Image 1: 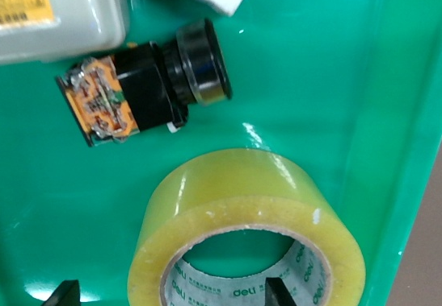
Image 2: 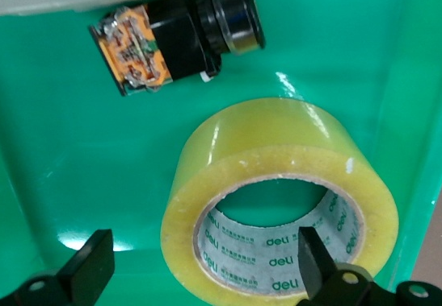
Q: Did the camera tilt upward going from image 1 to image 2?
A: No.
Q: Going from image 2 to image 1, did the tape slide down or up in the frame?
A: Down.
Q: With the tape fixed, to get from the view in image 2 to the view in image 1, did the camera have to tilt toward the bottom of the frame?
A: No.
